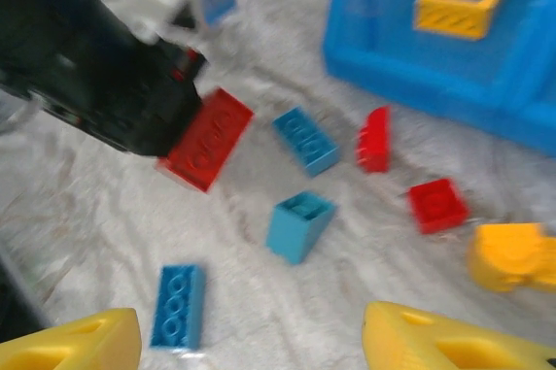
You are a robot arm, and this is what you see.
1. Would the fingertips overshoot the light blue brick at (299,219) if the gripper advanced 4 inches?
1. No 2. Yes
1.
2. Choose right or left: where are the gripper jaws relative to the light blue brick at (299,219) in the photo?
1. left 2. right
1.
